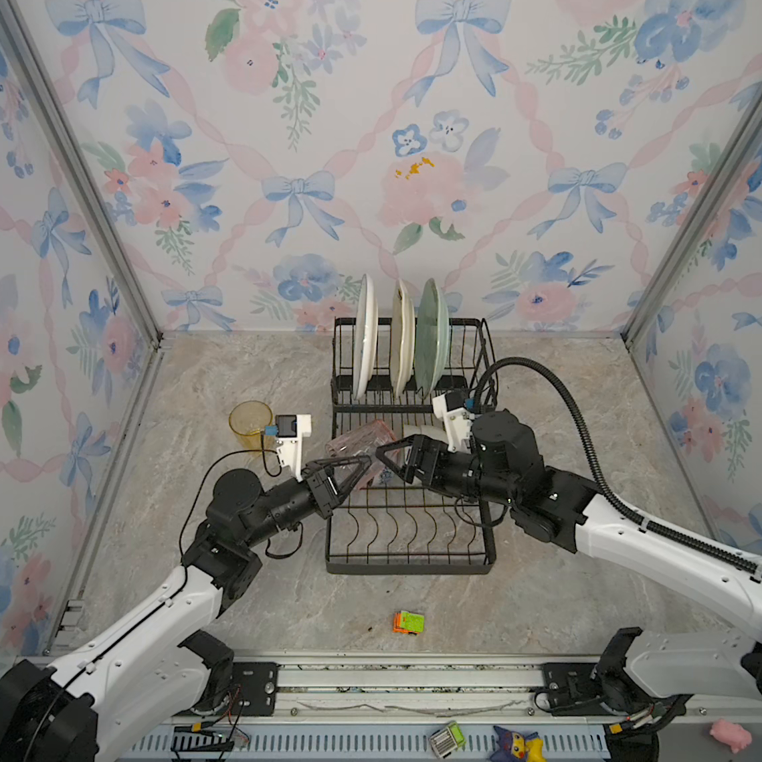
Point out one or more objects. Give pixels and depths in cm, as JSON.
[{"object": "small colourful toy cube", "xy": [403, 621], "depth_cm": 79.3}, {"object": "purple yellow toy", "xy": [532, 743], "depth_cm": 69.3}, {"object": "pink toy pig", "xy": [738, 738], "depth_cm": 69.8}]
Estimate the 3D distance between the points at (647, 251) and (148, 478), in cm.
115.1
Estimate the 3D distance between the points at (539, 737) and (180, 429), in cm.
82.8
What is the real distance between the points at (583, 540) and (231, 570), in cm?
40.4
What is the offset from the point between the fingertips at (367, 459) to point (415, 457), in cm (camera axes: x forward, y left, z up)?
-6.2, -6.2, 1.2
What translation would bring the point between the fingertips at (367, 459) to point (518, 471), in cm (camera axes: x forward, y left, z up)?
-13.9, -17.5, 0.7
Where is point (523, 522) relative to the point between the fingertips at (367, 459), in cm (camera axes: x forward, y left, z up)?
-13.9, -18.1, -5.3
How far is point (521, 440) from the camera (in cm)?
57.2
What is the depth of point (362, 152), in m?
0.929
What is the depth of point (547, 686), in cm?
75.4
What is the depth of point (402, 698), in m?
0.749
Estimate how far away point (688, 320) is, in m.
1.069
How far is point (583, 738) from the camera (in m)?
0.720
